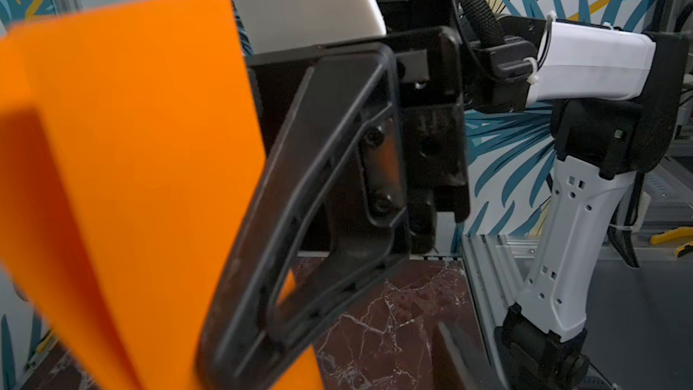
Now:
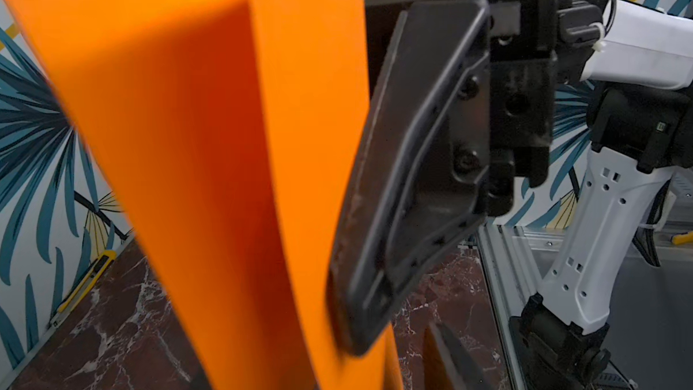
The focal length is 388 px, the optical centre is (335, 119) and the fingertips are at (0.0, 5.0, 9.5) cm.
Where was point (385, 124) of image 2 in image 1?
[276, 184]
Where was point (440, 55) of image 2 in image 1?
[336, 112]
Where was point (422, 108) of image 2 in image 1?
[312, 165]
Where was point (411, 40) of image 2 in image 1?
[311, 97]
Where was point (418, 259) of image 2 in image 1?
[322, 310]
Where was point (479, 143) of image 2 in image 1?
[395, 186]
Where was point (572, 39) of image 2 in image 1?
[505, 74]
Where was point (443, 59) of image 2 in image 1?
[338, 115]
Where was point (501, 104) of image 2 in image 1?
[417, 147]
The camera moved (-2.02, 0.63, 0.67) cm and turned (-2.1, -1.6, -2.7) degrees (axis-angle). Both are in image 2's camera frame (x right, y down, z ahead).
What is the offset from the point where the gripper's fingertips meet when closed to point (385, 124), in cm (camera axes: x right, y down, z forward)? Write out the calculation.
Same point in image 1: (276, 184)
Lens distortion: small
With the camera's turn undone = (276, 184) rotated by (2.1, 1.6, 2.7) degrees = (285, 167)
Disparity in x = 285 - 385 = -100 px
Pixels from centre = 285 - 335 = -50 px
Depth = (focal length · move right - pixels from centre · move ahead) / disparity = (388 · (-2.02) - (-50) · 0.67) / (-100) = (-783.76 - (-33.5)) / (-100) = -750.26 / (-100) = 7.5 cm
Right of the camera = (x - centre x) · depth / focal length = (385 - 335) · 7.5 / 388 = 1.0 cm
Down from the camera = (y - centre y) · depth / focal length = (124 - 119) · 7.5 / 388 = 0.1 cm
From the fingertips = (right, down, depth) - fingertips = (1.0, 0.1, 7.5) - (0.0, 5.0, 9.5) = (1.0, -4.9, -2.0) cm
Would closing now pinch that exact spot? no
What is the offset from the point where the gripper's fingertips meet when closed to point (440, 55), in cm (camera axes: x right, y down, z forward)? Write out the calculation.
Same point in image 1: (336, 112)
Lens distortion: small
With the camera's turn undone = (336, 112) rotated by (2.1, 1.6, 2.7) degrees = (348, 98)
Disparity in x = 348 - 440 = -92 px
Pixels from centre = 348 - 335 = 13 px
Depth = (focal length · move right - pixels from centre · move ahead) / disparity = (388 · (-2.02) - 13 · 0.67) / (-92) = (-783.76 - 8.71) / (-92) = -792.47 / (-92) = 8.6 cm
Right of the camera = (x - centre x) · depth / focal length = (440 - 335) · 8.6 / 388 = 2.3 cm
Down from the camera = (y - centre y) · depth / focal length = (55 - 119) · 8.6 / 388 = -1.4 cm
From the fingertips = (right, down, depth) - fingertips = (2.3, -1.4, 8.6) - (0.0, 5.0, 9.5) = (2.3, -6.4, -0.9) cm
Would closing now pinch that exact spot? no
